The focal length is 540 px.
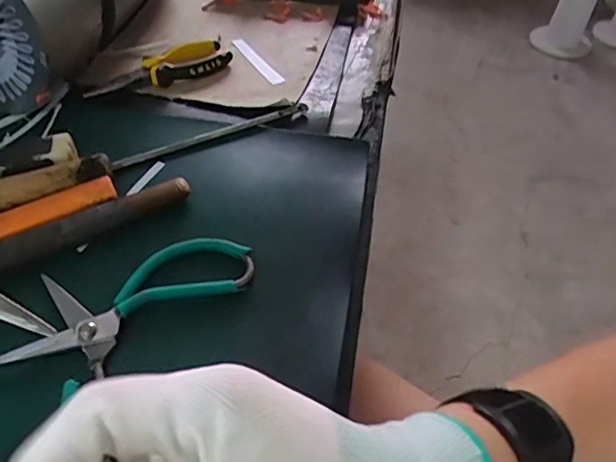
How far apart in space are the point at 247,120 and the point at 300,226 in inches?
5.29

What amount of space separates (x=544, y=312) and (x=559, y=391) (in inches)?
48.85

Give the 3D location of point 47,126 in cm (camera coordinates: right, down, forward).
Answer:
(-24.6, -9.9, 50.0)

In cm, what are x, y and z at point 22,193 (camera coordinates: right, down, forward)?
(-22.5, -2.9, 41.5)

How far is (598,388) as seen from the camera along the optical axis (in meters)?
0.28

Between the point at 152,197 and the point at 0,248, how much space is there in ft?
0.38

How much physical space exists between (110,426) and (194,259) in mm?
233

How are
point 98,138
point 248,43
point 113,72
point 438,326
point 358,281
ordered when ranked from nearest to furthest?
point 358,281
point 98,138
point 113,72
point 248,43
point 438,326

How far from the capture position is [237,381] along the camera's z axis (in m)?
0.19

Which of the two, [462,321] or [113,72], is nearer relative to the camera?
[113,72]

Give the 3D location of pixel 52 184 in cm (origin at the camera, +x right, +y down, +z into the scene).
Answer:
(-20.4, -3.7, 42.2)

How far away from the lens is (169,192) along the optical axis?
1.397ft

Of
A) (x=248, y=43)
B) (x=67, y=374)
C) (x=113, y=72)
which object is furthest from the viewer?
(x=248, y=43)

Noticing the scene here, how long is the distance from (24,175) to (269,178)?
7.67 inches

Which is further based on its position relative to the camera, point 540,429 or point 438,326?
point 438,326

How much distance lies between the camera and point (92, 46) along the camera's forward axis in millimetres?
570

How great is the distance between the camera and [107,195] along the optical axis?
417mm

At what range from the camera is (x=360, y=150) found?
0.50m

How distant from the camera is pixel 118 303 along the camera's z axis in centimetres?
36.1

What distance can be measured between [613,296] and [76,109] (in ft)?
4.72

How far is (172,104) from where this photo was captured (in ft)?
1.79

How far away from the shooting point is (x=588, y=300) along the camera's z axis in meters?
1.48

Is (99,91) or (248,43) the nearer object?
(99,91)
